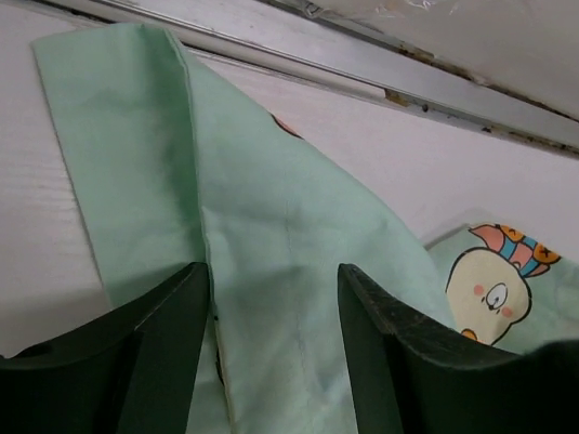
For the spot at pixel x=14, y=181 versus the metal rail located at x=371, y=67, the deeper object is the metal rail located at x=371, y=67.
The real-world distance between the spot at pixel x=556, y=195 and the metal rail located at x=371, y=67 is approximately 16.9 cm.
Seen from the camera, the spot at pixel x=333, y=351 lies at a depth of 15.7 cm.
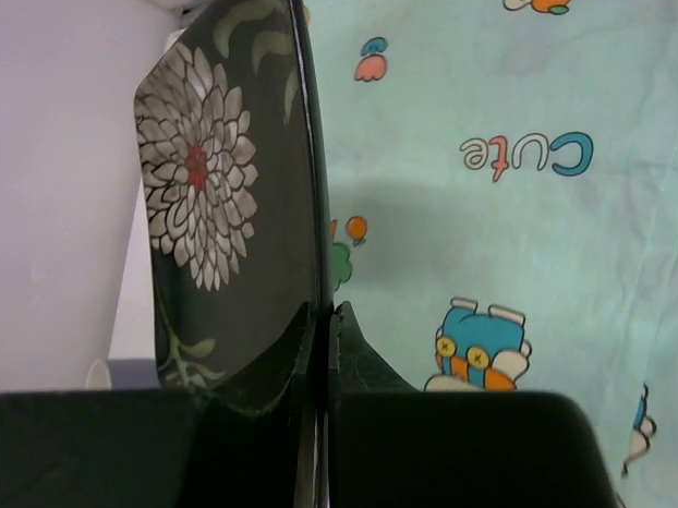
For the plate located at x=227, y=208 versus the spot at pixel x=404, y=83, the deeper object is the spot at pixel x=404, y=83.
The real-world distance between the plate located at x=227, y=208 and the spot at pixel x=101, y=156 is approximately 57.4 cm.
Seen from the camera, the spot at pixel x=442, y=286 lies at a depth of 29.6 cm.
